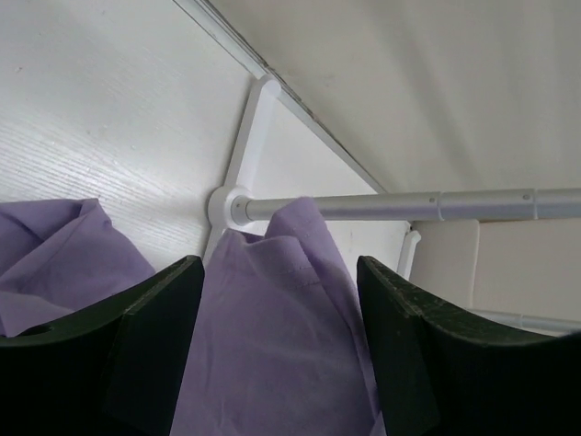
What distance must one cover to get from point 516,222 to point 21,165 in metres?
0.903

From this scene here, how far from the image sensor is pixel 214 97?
1.428 ft

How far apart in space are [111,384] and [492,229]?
0.923 meters

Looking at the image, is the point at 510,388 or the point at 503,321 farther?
the point at 503,321

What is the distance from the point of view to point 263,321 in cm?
15.0

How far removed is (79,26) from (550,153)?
681 mm

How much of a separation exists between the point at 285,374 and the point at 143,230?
0.895ft

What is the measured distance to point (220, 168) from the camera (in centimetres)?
44.0

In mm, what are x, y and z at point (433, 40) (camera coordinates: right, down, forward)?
(171, -212, 428)

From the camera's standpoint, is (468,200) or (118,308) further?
(468,200)

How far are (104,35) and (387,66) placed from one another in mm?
336

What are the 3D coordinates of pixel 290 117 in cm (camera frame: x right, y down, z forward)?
(0.1, -15.2, 54.4)

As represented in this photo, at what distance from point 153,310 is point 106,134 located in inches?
11.63

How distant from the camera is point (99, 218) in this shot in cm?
32.6

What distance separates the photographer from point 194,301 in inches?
5.36

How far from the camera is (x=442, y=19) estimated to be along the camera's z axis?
399 mm

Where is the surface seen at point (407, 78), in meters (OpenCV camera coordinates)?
(0.161, -0.191, 0.493)

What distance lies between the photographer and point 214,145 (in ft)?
1.425

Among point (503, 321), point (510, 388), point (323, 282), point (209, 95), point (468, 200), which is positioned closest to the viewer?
point (510, 388)

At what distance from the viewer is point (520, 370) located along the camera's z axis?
4.7 centimetres

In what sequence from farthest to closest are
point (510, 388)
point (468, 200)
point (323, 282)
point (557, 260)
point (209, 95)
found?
point (557, 260)
point (209, 95)
point (468, 200)
point (323, 282)
point (510, 388)

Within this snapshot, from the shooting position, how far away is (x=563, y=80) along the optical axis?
45.0 cm

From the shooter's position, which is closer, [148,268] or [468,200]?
[468,200]
